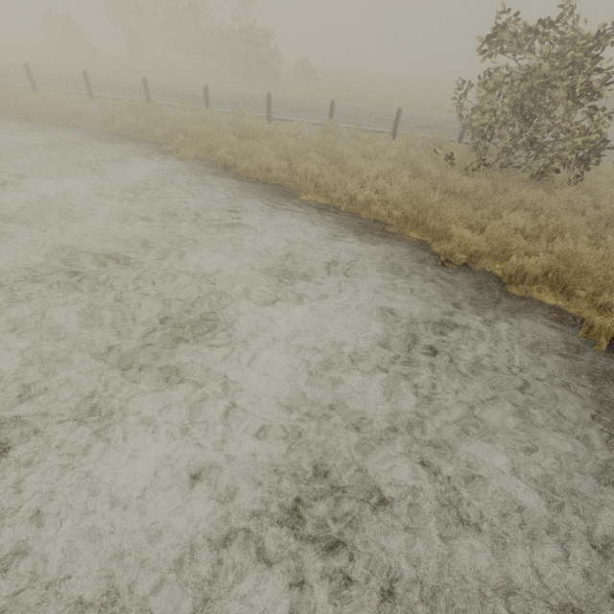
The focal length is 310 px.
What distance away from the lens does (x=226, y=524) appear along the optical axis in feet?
7.89

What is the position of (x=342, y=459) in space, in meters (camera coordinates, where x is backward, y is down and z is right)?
(-2.86, 1.42, 0.34)

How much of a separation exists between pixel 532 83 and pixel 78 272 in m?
9.93

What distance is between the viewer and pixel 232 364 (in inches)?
141

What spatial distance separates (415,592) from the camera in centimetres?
218

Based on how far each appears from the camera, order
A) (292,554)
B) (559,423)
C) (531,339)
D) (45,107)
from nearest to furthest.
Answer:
(292,554) → (559,423) → (531,339) → (45,107)

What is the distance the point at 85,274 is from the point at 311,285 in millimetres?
3405

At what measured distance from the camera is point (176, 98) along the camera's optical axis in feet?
46.8

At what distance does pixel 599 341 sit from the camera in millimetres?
4109

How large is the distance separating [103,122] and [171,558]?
520 inches

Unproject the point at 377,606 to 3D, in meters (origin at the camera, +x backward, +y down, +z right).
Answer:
(-2.11, 2.06, 0.49)

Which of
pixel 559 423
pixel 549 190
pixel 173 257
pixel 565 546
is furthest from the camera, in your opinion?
pixel 549 190

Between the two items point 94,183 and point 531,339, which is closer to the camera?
point 531,339

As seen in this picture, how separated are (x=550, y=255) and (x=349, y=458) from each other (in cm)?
521

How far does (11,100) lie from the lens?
10.9m

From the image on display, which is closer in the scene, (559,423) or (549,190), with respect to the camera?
(559,423)

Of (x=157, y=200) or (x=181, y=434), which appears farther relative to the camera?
(x=157, y=200)

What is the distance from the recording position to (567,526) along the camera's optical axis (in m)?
2.56

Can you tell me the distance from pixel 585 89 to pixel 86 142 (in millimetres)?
12794

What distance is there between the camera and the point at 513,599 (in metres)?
2.19

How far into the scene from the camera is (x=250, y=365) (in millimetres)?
3572

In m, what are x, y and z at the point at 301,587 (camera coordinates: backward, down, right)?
(-2.16, 1.97, -0.04)

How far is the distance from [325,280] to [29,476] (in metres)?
3.98
